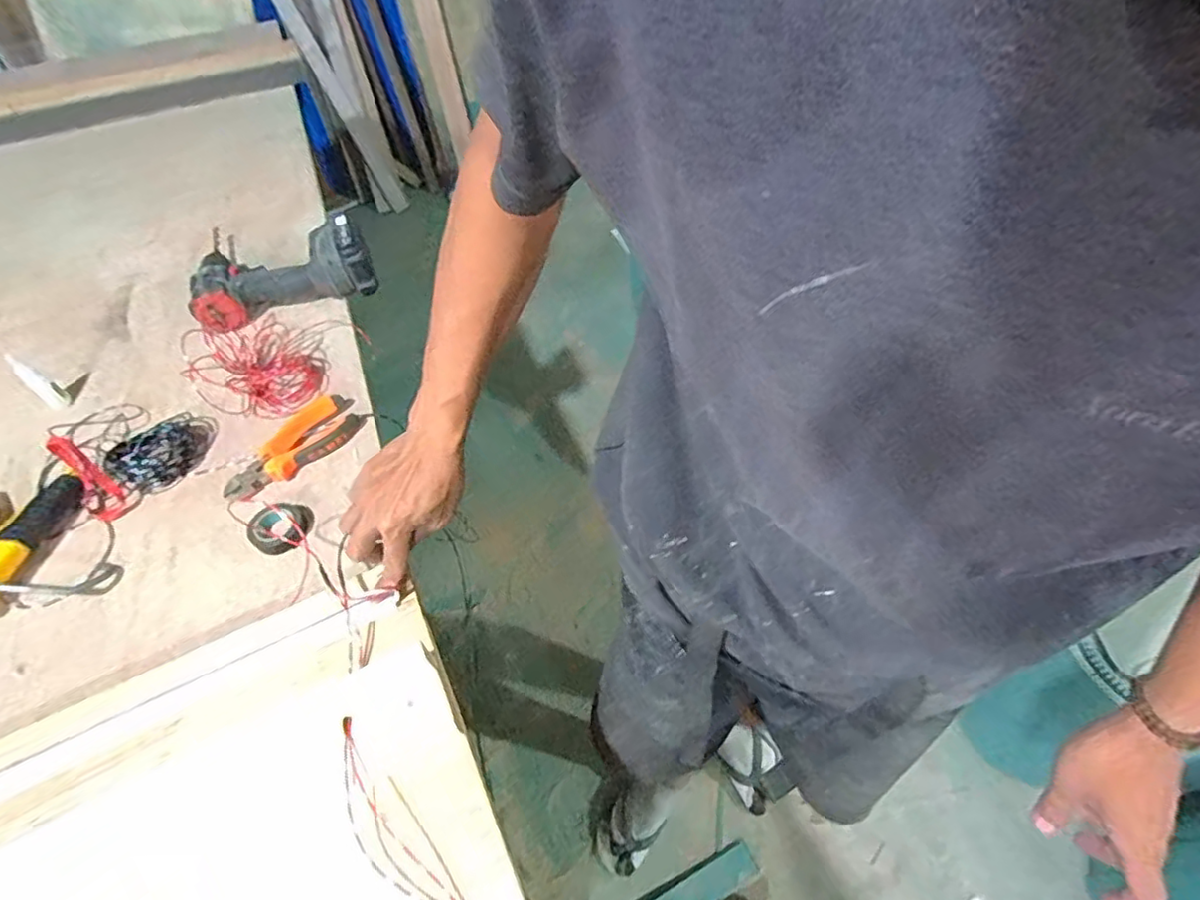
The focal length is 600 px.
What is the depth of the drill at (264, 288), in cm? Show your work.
Edges: (188, 303), (370, 253)
Actual size ≈ 26.5 cm
Size in pixels = √((370 - 188)² + (303 - 253)²) = 189 px
Distance = focal length · actual size / size in pixels = 600 · 26.5 / 189 = 84.1 cm
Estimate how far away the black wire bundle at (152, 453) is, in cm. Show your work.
Edges: (110, 475), (216, 426)
Actual size ≈ 13.2 cm
Size in pixels = √((216 - 110)² + (475 - 426)²) = 117 px
Distance = focal length · actual size / size in pixels = 600 · 13.2 / 117 = 67.7 cm
